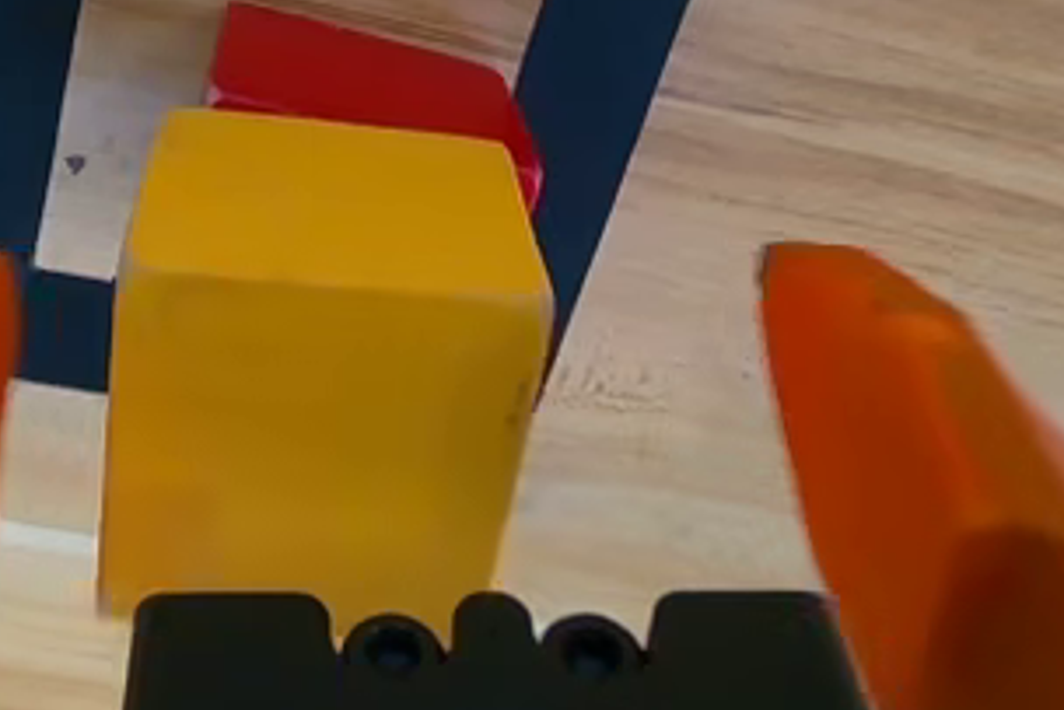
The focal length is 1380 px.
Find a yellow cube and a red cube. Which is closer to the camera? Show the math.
Yellow cube: at (320, 365), depth ≈ 12.1 cm
Red cube: at (372, 89), depth ≈ 17.7 cm
Depths: 12.1 < 17.7
Closer: yellow cube
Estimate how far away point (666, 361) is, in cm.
21.6
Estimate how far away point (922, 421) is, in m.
0.112
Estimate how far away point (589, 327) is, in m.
0.213
